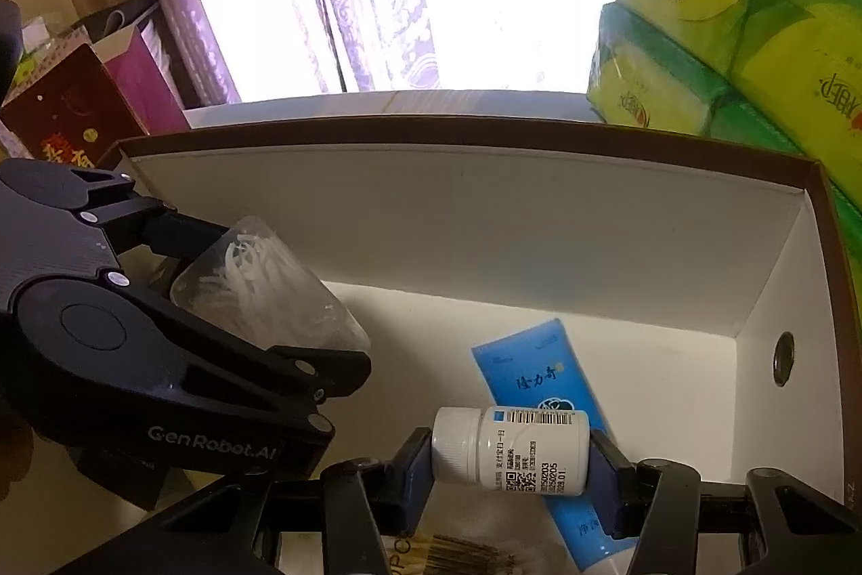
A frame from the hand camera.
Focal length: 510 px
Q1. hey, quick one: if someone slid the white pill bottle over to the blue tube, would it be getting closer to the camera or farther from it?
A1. Farther.

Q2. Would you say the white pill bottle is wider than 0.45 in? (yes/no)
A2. Yes.

